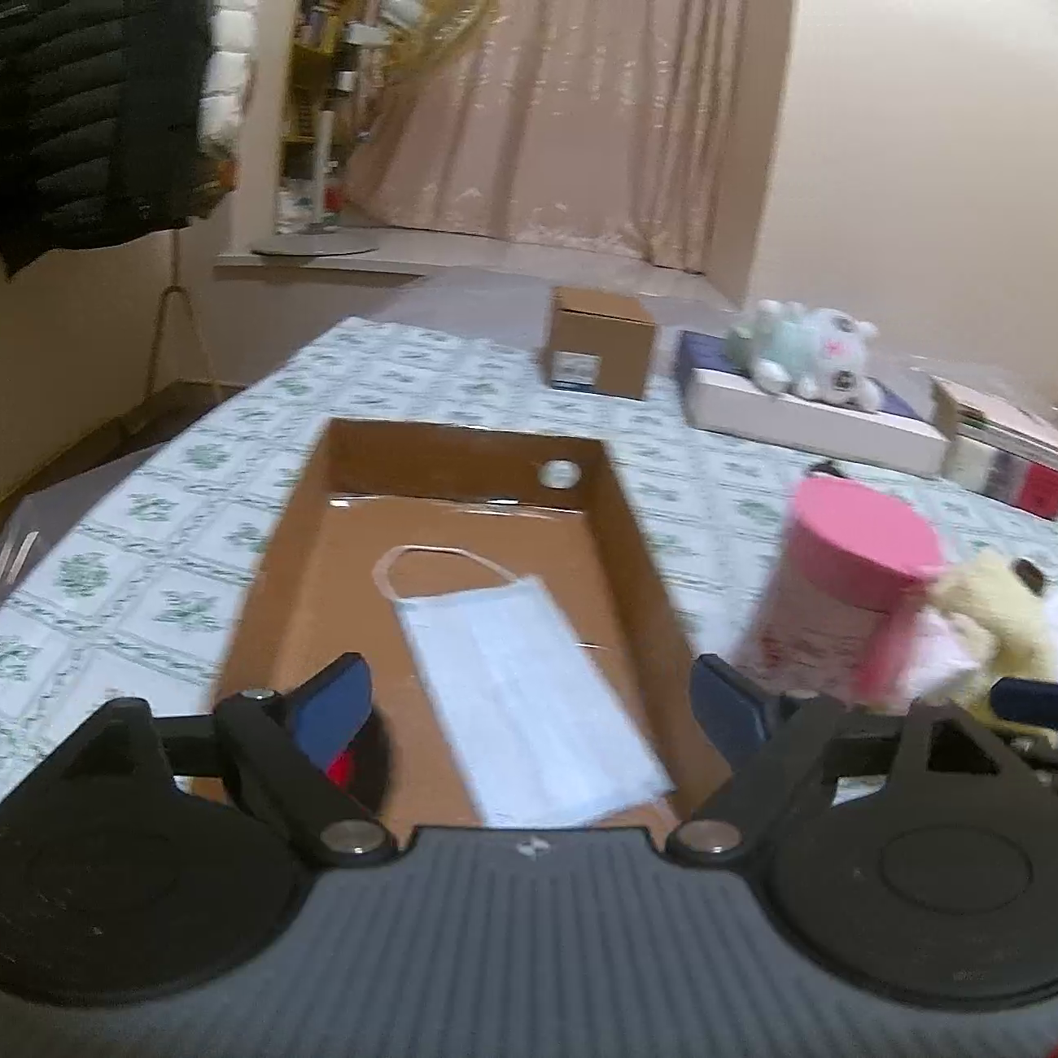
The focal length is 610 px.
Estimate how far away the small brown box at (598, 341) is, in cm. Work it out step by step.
Actual span: about 13.6 cm
Edges: (545, 333), (653, 350)
Apparent span = sqrt((653 - 545)^2 + (350 - 333)^2) = 109 px
Distance = focal length * actual span / apparent span = 610 * 13.6 / 109 = 76.1 cm
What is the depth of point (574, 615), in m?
0.385
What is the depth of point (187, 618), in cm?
32.7
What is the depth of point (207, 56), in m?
0.710
